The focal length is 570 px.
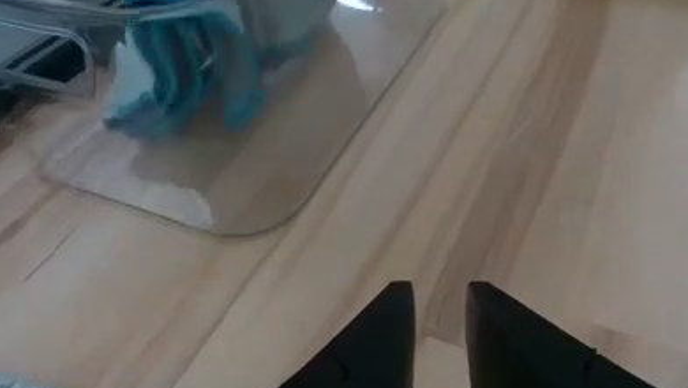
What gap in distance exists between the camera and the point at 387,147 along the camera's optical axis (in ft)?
0.887

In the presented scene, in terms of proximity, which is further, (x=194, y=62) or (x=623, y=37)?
(x=623, y=37)

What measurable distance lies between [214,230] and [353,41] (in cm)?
15.5

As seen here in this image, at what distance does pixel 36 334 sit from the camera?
220mm

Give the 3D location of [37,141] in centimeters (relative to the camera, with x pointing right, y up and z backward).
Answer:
(-15.5, 2.6, -30.6)

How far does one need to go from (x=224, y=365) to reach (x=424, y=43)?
0.716 feet

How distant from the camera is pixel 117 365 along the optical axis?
20.4cm

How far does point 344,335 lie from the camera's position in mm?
79

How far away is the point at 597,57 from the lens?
0.997ft

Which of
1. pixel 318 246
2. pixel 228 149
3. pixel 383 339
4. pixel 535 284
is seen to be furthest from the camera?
pixel 228 149

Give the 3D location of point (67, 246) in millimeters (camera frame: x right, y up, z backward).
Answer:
(-115, -22, -251)

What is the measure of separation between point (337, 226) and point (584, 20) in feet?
0.693

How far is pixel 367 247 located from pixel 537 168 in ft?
0.281

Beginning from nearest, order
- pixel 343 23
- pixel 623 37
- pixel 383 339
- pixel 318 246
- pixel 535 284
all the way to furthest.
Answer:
pixel 383 339
pixel 535 284
pixel 318 246
pixel 623 37
pixel 343 23

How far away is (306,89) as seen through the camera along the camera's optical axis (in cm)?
31.3

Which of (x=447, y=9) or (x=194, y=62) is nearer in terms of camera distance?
(x=194, y=62)

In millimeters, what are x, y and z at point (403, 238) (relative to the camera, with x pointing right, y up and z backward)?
(24, -18, -229)

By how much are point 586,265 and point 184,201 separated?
0.172 meters

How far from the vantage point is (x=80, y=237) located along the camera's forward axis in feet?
0.830

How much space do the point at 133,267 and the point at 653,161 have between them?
0.226 m

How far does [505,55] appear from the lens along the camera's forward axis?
1.034ft

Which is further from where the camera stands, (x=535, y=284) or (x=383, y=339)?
(x=535, y=284)

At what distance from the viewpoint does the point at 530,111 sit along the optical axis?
27.7 centimetres
